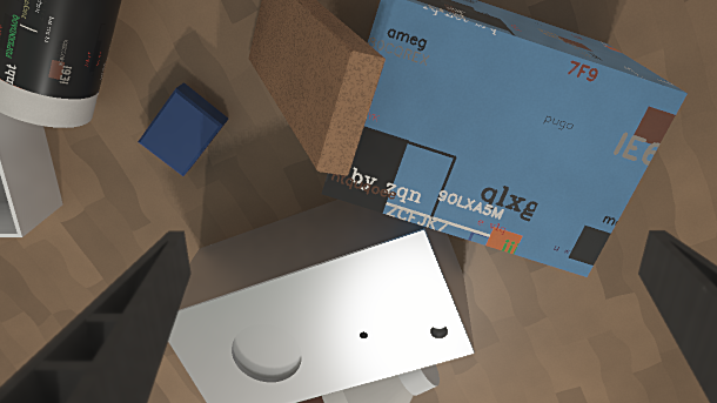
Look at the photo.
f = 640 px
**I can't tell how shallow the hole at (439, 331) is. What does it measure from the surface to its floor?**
0.5 cm

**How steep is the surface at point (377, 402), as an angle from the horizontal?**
35 degrees

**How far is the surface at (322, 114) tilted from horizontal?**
66 degrees

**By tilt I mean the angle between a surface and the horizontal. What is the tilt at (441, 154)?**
0 degrees

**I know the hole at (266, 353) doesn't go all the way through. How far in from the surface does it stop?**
0.3 cm

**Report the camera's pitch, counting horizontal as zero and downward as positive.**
67 degrees

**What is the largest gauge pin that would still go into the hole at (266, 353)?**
3.4 cm

